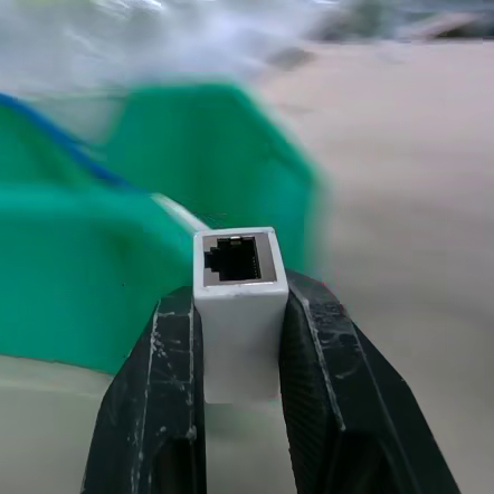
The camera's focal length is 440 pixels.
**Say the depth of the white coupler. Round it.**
8 centimetres

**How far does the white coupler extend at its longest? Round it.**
4 centimetres

